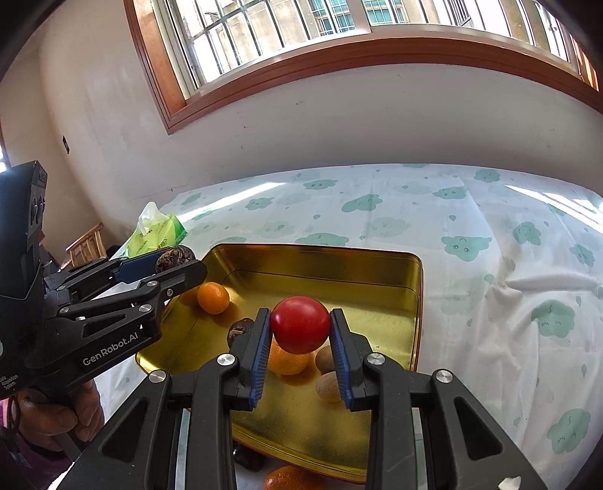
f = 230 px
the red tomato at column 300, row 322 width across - 0.029m
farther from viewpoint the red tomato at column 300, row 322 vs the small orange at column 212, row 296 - The small orange
